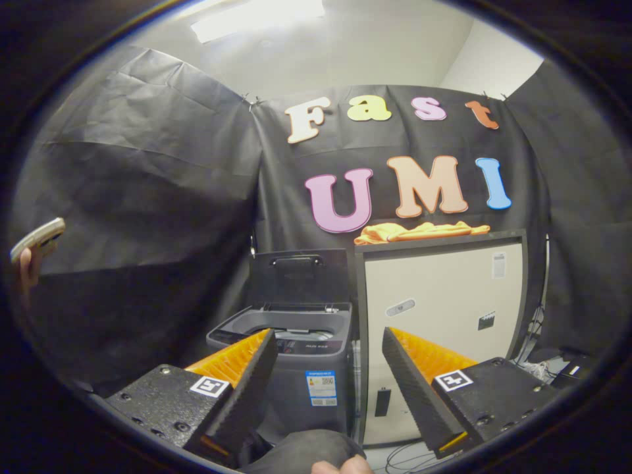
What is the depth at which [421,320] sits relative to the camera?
33.0cm

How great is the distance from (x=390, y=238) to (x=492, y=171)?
0.865m

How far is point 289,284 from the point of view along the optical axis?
689 mm

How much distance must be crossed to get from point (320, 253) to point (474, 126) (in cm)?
111.6

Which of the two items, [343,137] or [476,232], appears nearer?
[476,232]

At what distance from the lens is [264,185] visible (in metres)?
0.922

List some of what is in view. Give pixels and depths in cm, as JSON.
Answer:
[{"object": "cabinet", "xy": [442, 329], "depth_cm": 31.7}, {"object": "washing machine", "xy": [294, 355], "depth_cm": 38.6}]

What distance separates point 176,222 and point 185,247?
0.092 meters

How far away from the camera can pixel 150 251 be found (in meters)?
0.460

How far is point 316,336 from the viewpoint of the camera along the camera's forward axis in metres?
0.628

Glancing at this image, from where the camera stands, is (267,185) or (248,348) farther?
(267,185)

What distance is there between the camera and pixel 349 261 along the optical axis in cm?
88.2

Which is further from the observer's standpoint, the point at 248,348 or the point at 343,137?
the point at 343,137

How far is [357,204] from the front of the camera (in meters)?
0.870

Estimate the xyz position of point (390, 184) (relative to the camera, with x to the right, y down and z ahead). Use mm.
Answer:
(304, -251, 829)

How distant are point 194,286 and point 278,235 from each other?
1.478 feet

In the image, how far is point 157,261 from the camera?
479mm

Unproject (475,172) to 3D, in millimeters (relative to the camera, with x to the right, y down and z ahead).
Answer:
(718, -350, 745)
